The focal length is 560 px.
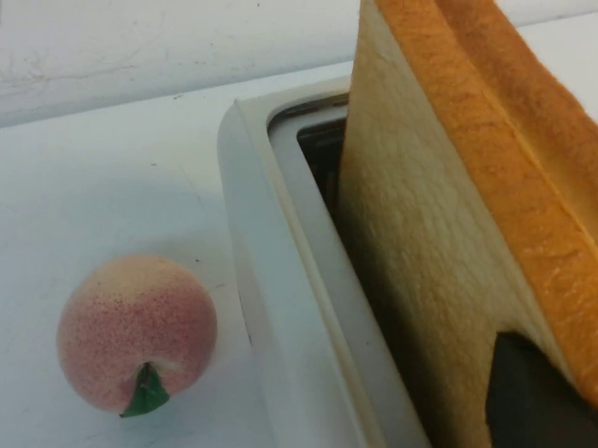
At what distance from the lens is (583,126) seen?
12.6 cm

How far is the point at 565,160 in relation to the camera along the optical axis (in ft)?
0.403

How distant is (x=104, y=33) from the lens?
44.1cm

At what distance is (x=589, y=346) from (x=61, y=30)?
0.437 m

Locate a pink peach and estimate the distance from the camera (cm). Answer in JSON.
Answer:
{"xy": [137, 333], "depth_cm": 27.1}

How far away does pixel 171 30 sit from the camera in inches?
17.91

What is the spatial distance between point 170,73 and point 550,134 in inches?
16.11

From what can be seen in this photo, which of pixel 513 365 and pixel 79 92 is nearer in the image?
pixel 513 365

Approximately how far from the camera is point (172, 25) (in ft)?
1.481

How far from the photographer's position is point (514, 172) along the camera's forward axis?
0.112 m

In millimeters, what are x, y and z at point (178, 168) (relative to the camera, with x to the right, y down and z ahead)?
(-90, -41, 427)

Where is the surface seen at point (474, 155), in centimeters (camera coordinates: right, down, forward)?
(3.7, -1.4, 11.6)

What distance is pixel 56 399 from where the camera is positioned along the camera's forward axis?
322 millimetres

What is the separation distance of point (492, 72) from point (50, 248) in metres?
0.329

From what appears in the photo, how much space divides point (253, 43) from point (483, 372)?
41.5 centimetres

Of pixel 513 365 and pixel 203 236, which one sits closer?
pixel 513 365

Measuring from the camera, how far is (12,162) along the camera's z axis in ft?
1.413

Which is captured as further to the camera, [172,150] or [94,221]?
[172,150]
